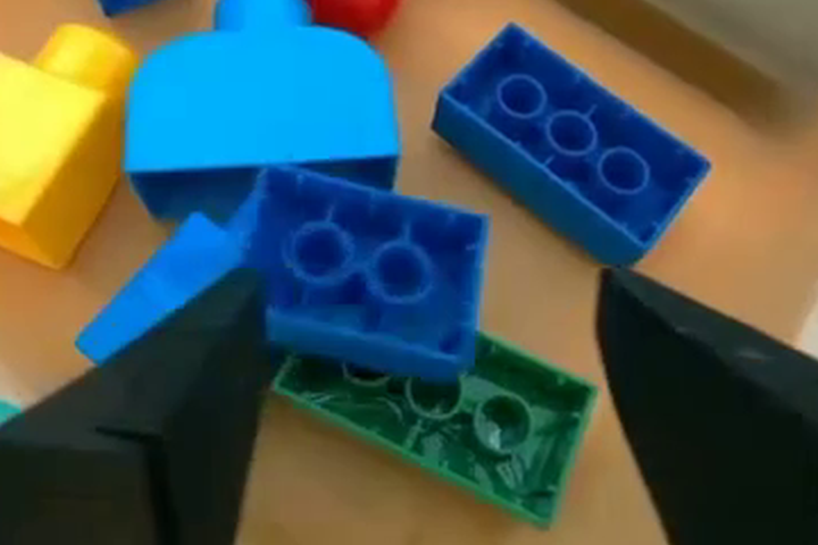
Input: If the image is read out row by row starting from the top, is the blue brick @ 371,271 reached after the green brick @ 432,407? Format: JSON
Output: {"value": "no"}
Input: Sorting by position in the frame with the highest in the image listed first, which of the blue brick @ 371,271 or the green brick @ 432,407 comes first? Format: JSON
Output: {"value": "the blue brick"}
